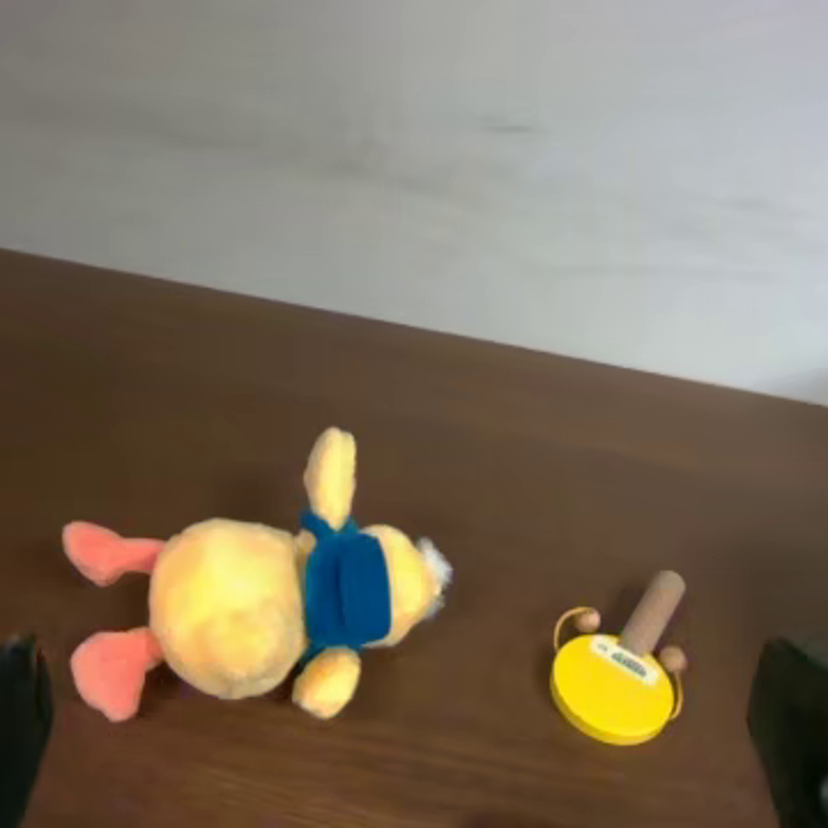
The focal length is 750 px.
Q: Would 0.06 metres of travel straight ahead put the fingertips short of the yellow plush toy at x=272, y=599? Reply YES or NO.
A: YES
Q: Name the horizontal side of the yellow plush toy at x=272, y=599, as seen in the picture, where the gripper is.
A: right
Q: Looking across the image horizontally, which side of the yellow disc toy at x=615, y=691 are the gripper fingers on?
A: left
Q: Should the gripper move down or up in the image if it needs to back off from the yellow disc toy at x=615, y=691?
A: up
